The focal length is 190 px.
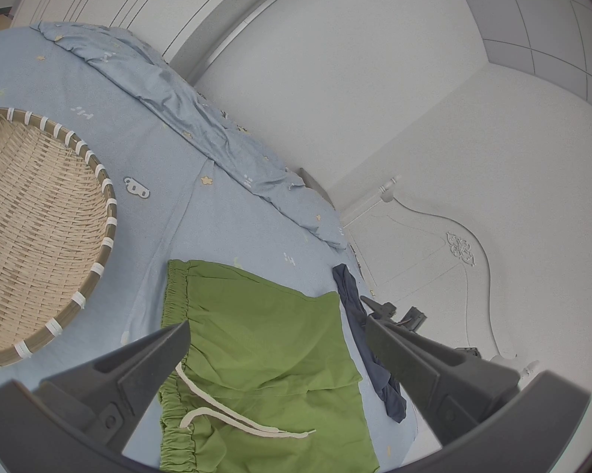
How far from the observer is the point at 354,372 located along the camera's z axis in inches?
17.04

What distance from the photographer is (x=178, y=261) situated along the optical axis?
0.792ft

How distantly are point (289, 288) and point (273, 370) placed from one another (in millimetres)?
222

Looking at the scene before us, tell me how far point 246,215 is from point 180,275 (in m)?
0.287

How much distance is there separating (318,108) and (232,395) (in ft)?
5.704

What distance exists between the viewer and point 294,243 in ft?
2.093

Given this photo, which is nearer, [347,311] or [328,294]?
[328,294]

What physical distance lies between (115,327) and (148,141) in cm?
38.6

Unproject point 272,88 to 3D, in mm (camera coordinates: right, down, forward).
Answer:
(-156, -1110, 1215)

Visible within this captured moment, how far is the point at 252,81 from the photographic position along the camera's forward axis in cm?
115.0

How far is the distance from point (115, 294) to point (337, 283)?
26.59 inches

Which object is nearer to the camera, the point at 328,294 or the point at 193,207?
the point at 193,207

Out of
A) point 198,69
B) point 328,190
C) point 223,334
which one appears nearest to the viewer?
point 223,334

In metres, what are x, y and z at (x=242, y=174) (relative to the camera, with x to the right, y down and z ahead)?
(-0.167, -0.197, 0.576)

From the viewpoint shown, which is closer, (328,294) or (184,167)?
(184,167)

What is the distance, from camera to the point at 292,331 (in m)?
0.311

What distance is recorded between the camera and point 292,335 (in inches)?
11.88

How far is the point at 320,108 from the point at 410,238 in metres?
1.194

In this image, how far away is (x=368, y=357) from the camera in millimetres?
555

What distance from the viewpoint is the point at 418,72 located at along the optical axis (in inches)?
47.93

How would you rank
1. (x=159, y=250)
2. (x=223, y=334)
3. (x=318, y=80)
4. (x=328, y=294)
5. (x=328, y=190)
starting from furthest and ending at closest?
(x=328, y=190) → (x=318, y=80) → (x=328, y=294) → (x=159, y=250) → (x=223, y=334)

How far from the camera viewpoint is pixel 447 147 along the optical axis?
3.826 feet

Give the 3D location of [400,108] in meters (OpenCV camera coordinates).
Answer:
(0.986, -1.156, 1.453)
